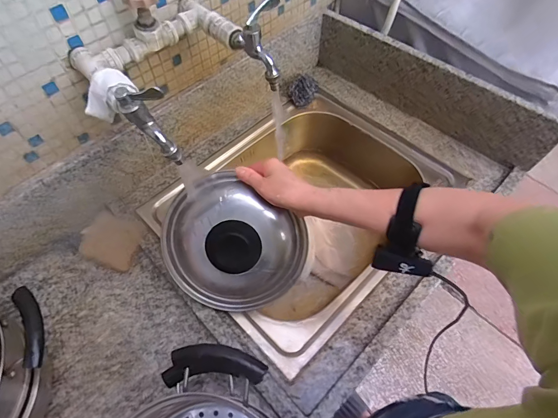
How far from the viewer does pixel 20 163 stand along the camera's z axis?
21.07 inches

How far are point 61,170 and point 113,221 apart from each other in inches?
4.95

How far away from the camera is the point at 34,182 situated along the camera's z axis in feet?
1.849

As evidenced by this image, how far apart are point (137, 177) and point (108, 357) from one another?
14.02 inches

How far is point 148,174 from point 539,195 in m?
1.595

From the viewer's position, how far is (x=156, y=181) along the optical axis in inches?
29.50

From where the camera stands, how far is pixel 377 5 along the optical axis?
0.776m

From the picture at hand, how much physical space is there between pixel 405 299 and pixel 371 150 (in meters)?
0.390

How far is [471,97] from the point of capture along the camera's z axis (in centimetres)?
71.4

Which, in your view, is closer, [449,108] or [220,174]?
[220,174]

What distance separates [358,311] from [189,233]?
32.3 cm

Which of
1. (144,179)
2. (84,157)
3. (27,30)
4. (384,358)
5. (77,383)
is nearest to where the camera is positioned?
(27,30)

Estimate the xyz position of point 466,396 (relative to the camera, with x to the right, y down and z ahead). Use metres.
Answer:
(0.622, 0.628, 1.176)

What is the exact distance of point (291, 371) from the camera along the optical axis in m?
0.559

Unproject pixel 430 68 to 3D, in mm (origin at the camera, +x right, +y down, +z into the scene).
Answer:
(319, -297, 740)

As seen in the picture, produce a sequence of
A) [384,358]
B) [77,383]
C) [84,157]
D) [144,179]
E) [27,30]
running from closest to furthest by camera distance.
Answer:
1. [27,30]
2. [77,383]
3. [84,157]
4. [144,179]
5. [384,358]

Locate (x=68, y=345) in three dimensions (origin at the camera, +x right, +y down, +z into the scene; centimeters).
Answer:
(-36.2, 23.4, 57.2)

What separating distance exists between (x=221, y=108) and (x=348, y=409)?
1.002 meters

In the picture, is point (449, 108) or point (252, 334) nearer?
point (252, 334)

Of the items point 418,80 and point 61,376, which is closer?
point 61,376

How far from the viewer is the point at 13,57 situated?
17.45 inches

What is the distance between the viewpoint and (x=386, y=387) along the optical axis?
1.200m

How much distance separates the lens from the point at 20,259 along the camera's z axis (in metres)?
0.630
